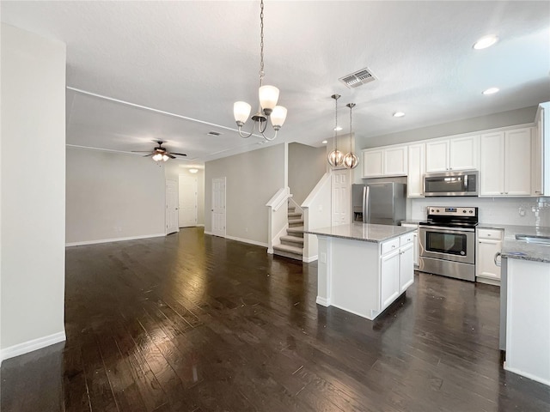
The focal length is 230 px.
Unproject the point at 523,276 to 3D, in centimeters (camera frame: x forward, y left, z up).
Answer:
(178, -190, -54)

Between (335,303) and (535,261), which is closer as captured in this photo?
(535,261)

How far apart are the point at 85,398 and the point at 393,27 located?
3691 mm

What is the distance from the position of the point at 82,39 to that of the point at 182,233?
296 inches

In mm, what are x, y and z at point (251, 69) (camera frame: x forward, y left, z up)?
(2660, 269, 1553)

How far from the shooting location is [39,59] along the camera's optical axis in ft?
6.86

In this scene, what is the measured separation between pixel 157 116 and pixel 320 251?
364 centimetres

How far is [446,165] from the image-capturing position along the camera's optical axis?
425cm

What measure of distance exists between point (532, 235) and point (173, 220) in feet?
31.5

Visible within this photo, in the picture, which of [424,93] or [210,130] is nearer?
[424,93]

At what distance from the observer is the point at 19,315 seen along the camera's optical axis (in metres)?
2.03

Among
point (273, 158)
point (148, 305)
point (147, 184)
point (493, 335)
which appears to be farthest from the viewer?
point (147, 184)

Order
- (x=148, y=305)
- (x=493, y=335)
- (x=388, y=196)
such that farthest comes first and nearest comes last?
(x=388, y=196) → (x=148, y=305) → (x=493, y=335)

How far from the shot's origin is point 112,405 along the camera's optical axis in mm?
1532

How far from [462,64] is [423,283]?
120 inches

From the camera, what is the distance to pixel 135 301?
3100 millimetres

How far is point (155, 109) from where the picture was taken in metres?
3.83

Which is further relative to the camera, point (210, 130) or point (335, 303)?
point (210, 130)

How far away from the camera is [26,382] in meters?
1.73

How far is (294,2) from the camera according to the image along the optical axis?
1.76m

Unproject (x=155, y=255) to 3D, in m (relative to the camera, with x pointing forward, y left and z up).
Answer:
(5.54, 2.85, -1.17)

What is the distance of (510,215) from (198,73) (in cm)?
529

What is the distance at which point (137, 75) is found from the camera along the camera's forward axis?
9.18ft
